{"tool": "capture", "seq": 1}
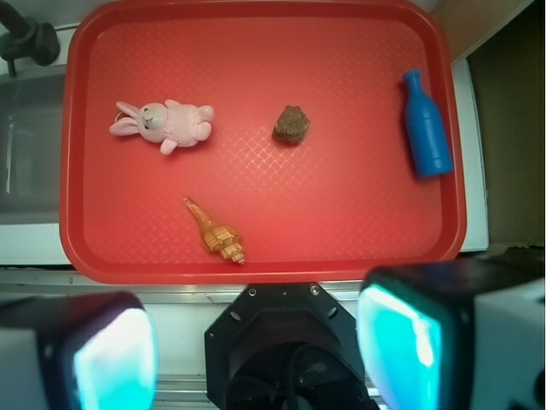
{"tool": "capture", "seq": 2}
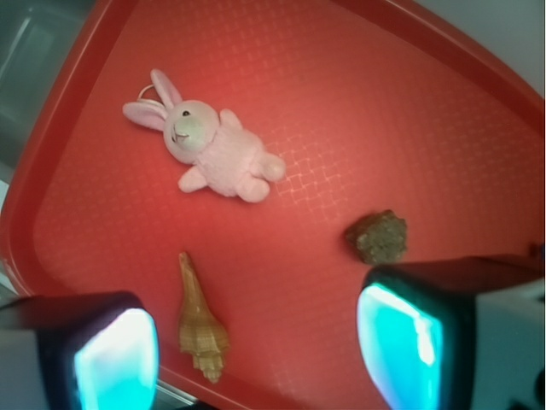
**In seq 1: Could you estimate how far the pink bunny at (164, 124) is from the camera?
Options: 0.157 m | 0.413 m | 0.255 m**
0.255 m

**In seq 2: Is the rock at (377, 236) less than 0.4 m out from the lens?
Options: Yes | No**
Yes

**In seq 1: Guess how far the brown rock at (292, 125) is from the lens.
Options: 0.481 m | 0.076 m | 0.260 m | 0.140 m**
0.260 m

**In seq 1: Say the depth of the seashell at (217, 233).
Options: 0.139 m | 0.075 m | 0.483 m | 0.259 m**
0.259 m

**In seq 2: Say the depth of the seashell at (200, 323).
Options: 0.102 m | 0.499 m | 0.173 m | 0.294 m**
0.173 m

